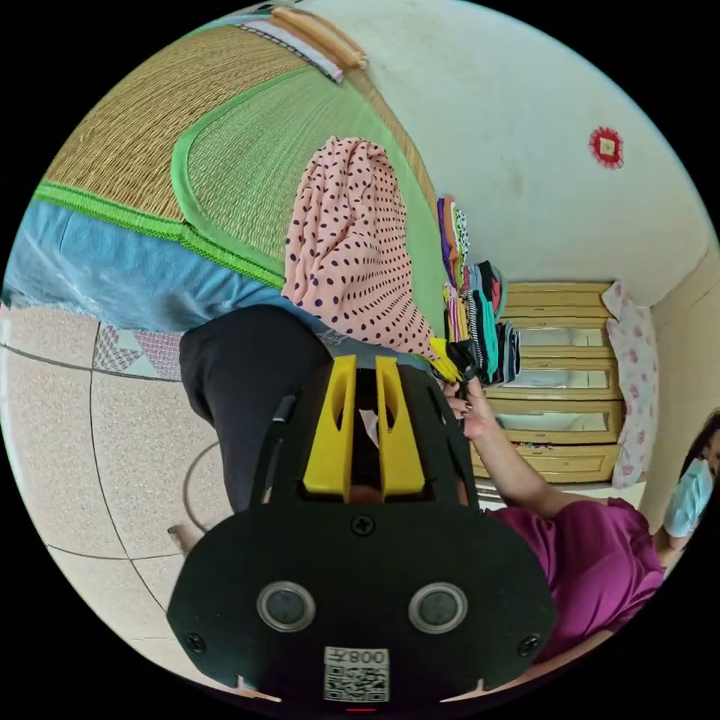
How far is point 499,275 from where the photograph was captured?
1.673 metres

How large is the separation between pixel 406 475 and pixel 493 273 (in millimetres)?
2220

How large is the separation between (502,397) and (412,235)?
2.057m

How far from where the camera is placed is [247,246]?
0.599ft

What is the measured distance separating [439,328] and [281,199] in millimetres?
908

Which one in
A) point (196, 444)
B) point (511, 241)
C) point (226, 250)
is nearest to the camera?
point (226, 250)

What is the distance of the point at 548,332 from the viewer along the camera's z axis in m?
1.781

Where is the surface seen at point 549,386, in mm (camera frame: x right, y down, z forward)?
(2003, 223, 1727)

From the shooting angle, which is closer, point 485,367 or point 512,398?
point 485,367

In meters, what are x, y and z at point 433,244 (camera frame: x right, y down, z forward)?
(0.376, -0.647, 0.982)

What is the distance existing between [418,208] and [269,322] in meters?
0.928

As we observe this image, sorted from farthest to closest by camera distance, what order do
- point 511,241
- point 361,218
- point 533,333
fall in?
point 533,333 > point 511,241 > point 361,218

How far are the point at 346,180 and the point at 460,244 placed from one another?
3.720 feet

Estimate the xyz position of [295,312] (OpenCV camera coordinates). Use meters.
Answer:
(-0.094, -0.074, 0.280)

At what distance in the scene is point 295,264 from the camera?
0.208 m

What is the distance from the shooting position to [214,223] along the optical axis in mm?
147

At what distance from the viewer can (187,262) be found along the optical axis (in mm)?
149

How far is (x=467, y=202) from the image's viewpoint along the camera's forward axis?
1.173 metres

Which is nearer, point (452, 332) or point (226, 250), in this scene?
point (226, 250)

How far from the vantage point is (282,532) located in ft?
0.145

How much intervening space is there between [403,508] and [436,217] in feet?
5.067

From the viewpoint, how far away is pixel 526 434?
174.2 centimetres

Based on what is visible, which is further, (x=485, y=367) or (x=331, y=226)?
(x=485, y=367)
